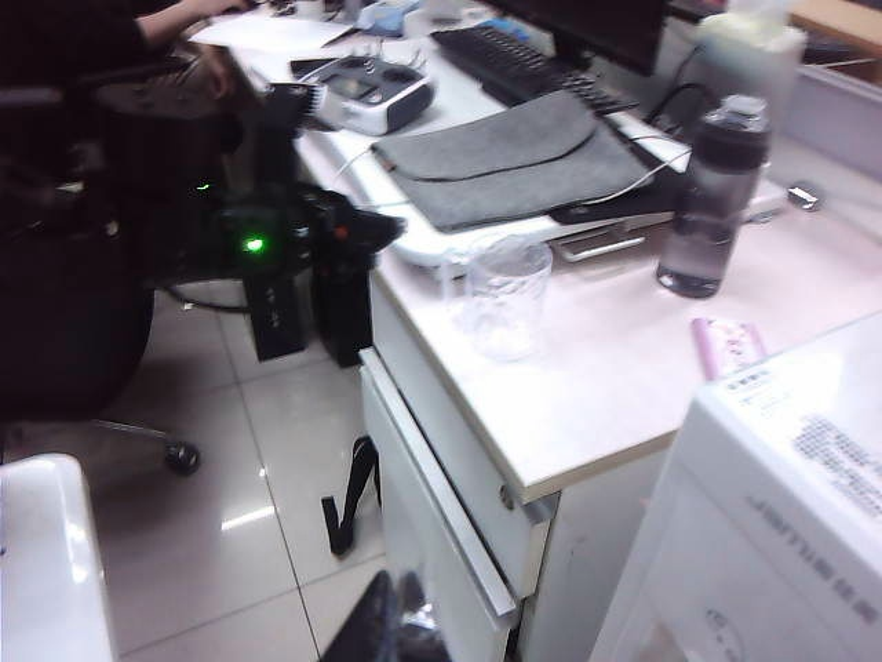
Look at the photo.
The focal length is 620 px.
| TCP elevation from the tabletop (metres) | 0.32 |
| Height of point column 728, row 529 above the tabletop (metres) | 0.16 |
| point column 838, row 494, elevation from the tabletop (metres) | 0.21 |
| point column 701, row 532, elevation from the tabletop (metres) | 0.14 |
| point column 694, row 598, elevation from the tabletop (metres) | 0.10 |
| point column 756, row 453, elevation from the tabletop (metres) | 0.21 |
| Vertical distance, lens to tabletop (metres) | 0.41 |
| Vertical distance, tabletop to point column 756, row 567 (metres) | 0.16 |
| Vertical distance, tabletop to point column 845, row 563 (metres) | 0.20 |
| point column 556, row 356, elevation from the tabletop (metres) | 0.00 |
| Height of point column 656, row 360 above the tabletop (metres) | 0.00 |
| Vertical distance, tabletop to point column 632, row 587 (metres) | 0.06 |
